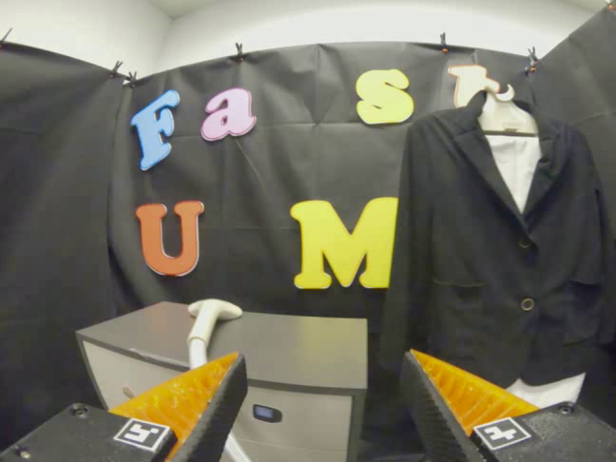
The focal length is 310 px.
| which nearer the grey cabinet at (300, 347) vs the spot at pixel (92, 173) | the grey cabinet at (300, 347) |
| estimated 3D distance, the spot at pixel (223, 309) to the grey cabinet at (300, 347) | 18.6 cm |
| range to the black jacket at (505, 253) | 42.6 cm |
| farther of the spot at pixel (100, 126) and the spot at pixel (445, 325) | the spot at pixel (100, 126) |
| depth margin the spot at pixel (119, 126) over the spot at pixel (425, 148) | 45.8 cm |
